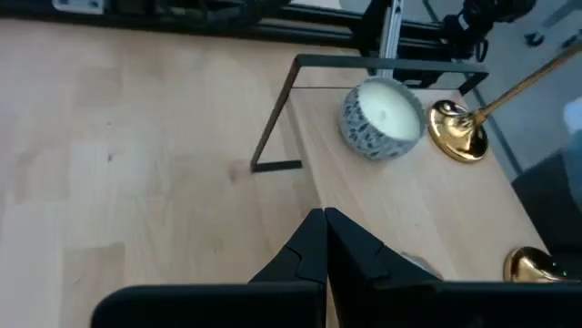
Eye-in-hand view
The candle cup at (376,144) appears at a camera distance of 8 inches.
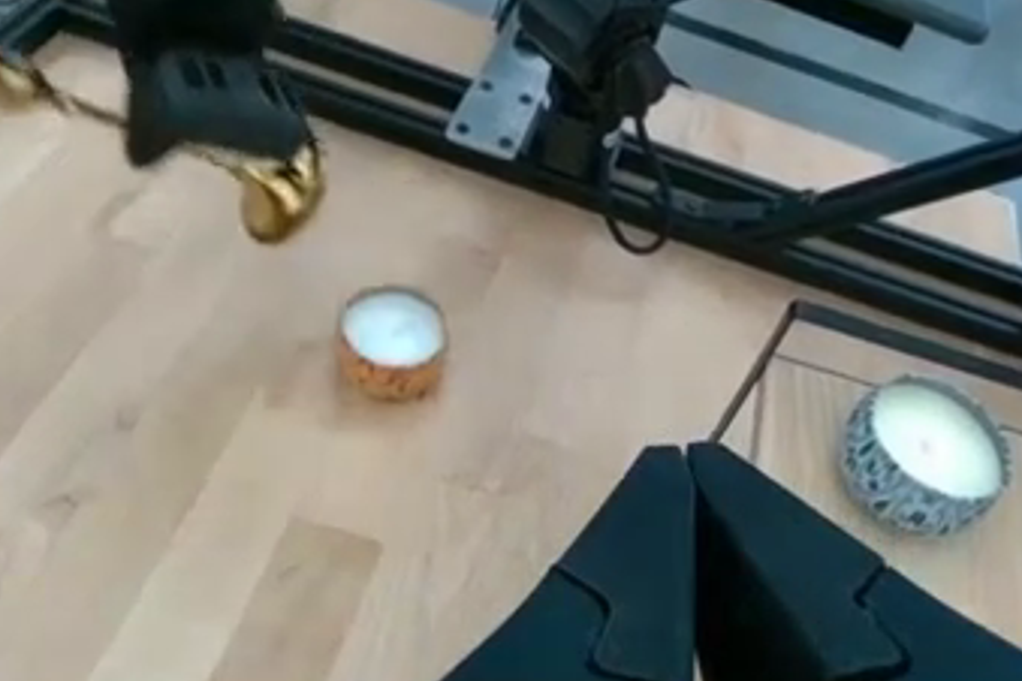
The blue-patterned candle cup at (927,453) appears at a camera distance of 15 inches.
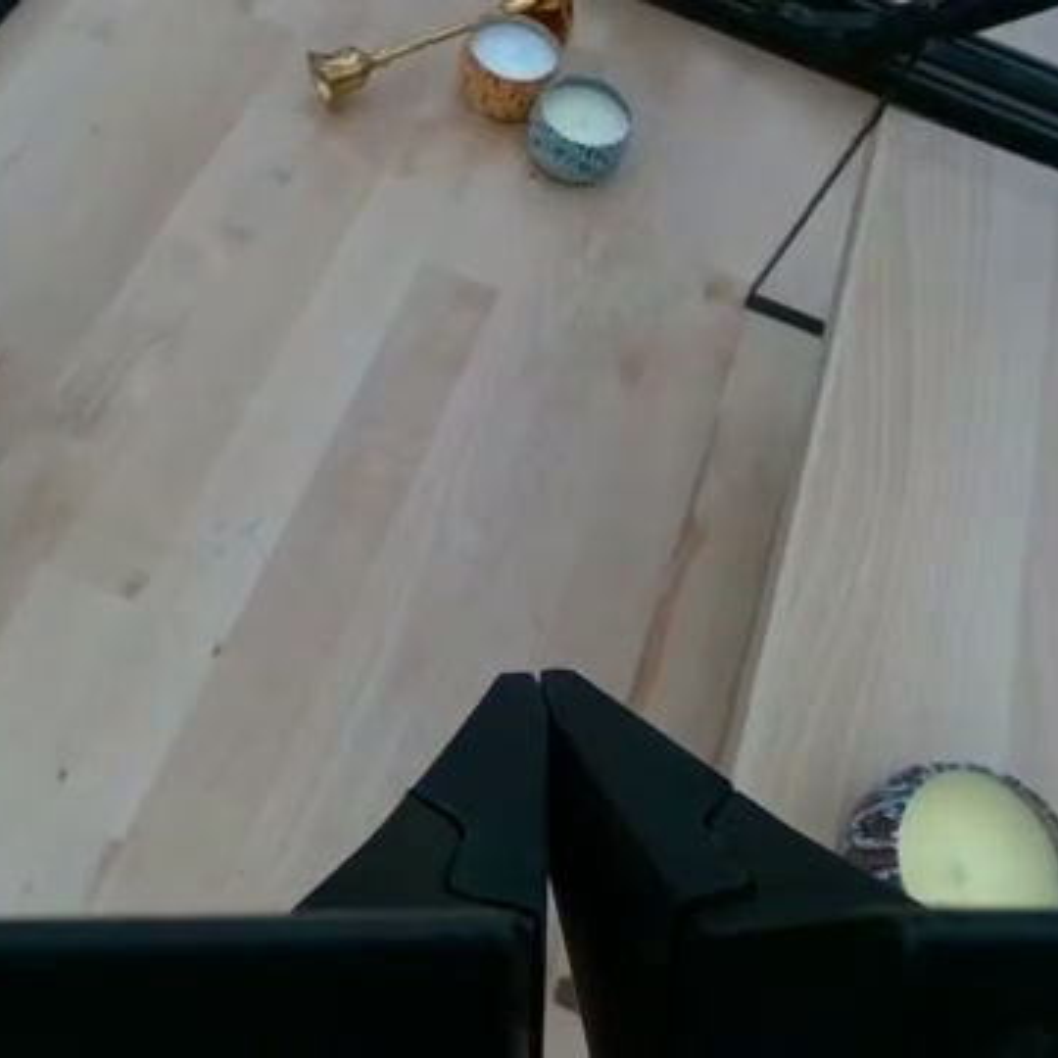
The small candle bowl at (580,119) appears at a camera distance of 23 inches.
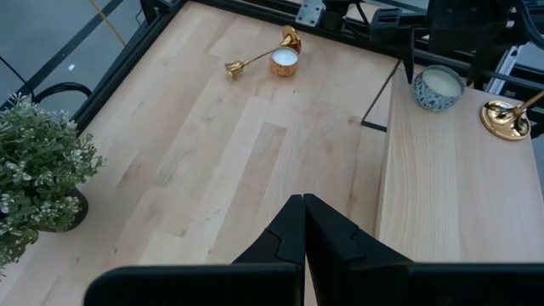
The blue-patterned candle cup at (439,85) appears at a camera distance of 15 inches.
